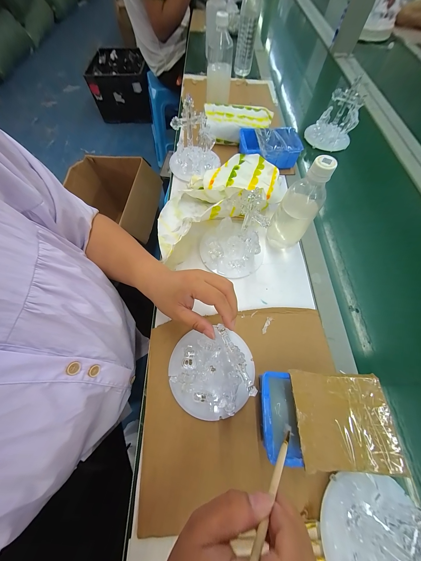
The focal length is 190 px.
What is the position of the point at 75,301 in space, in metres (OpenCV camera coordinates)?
(-0.149, 0.023, 0.210)

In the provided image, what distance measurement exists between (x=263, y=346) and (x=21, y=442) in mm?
295

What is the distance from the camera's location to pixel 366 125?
0.523 meters

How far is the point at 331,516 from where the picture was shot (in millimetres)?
237

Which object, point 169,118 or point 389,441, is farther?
point 169,118

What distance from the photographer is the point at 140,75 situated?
5.796ft

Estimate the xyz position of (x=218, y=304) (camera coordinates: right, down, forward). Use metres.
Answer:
(0.009, 0.028, 0.220)

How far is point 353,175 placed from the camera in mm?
578

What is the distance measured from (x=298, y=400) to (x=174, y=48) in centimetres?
173.1

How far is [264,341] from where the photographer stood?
0.323m

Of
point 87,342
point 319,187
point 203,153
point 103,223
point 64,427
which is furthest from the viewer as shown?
point 203,153

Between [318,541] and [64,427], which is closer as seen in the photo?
[64,427]

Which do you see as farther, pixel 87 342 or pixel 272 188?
pixel 272 188

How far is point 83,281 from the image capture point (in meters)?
0.227

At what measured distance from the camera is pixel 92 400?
0.215m

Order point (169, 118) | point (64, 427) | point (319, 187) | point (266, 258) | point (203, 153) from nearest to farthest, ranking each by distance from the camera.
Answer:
point (64, 427)
point (319, 187)
point (266, 258)
point (203, 153)
point (169, 118)

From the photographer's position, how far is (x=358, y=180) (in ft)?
1.883

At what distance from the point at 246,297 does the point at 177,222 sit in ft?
0.715

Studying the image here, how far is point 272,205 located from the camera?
43.1 cm

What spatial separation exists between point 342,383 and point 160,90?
1816 mm

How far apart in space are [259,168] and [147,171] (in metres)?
0.872

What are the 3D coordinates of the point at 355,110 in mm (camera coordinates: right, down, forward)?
(384, -448, 502)

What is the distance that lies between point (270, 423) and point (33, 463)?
0.235 meters
